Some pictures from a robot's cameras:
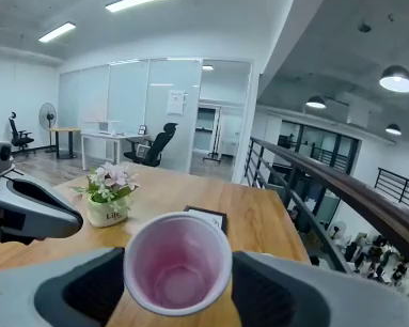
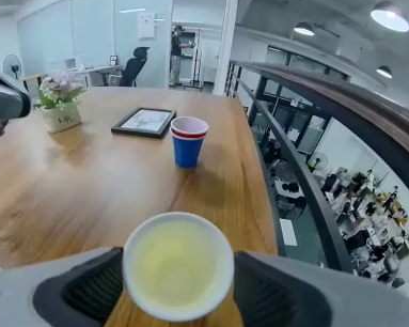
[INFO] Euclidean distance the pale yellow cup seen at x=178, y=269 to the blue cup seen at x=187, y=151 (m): 0.24
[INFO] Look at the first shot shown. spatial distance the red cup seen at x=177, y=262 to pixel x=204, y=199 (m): 0.60
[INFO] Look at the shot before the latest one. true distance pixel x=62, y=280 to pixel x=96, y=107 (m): 4.69
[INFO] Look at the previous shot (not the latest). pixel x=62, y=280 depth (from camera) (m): 0.04
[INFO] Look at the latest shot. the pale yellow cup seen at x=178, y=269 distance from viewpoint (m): 0.09
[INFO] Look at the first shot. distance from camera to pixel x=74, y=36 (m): 2.92
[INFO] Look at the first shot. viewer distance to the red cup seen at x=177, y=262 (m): 0.11
